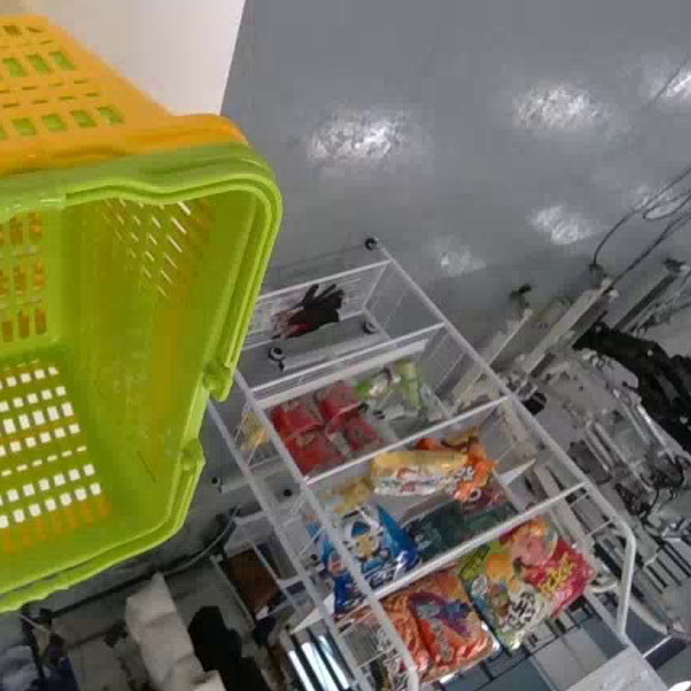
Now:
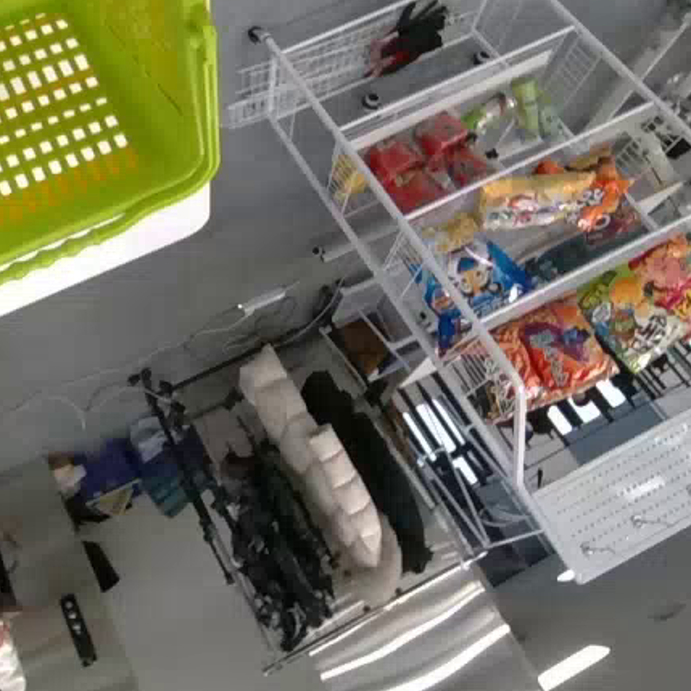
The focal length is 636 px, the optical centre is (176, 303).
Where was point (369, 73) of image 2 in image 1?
[277, 335]
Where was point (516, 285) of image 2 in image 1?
[403, 552]
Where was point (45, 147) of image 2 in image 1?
[28, 486]
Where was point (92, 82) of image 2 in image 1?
[75, 429]
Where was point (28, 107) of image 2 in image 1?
[16, 446]
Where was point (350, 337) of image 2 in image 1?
[240, 567]
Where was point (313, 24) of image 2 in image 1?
hidden
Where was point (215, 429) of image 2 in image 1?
[92, 666]
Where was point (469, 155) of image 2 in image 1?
[362, 422]
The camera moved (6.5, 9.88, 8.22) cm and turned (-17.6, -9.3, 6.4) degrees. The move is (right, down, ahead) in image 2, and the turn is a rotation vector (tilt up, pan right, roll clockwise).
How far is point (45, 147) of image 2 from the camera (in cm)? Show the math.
Match in image 1: (28, 486)
Lens distortion: small
With the camera's turn undone = (28, 486) rotated by (17.6, 9.3, -6.4) degrees = (147, 293)
Disparity in y = 293 - 147 = 146 px
Pixels from centre = 293 - 303 = -10 px
Depth = (focal length * move down - pixels from centre * move ahead) / disparity = (636 * 9.88 - (-10) * 8.22) / 146 = (6283.68 - (-82.2)) / 146 = 6365.88 / 146 = 43.6 cm
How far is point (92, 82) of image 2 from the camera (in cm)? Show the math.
Match in image 1: (75, 429)
Lens distortion: small
With the camera's turn undone = (75, 429) rotated by (17.6, 9.3, -6.4) degrees = (184, 236)
Disparity in y = 236 - 82 = 154 px
Pixels from centre = 236 - 303 = -67 px
Depth = (focal length * move down - pixels from centre * move ahead) / disparity = (636 * 9.88 - (-67) * 8.22) / 154 = (6283.68 - (-550.74)) / 154 = 6834.42 / 154 = 44.4 cm
